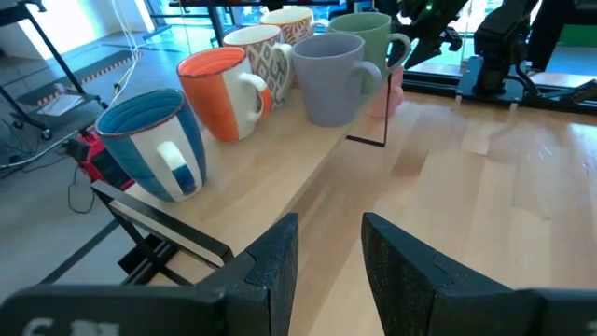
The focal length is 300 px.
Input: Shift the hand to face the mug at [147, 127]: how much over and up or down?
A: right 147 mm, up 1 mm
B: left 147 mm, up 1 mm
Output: B: left 147 mm, up 1 mm
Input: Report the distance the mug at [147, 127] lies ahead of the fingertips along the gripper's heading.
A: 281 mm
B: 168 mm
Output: B: 168 mm
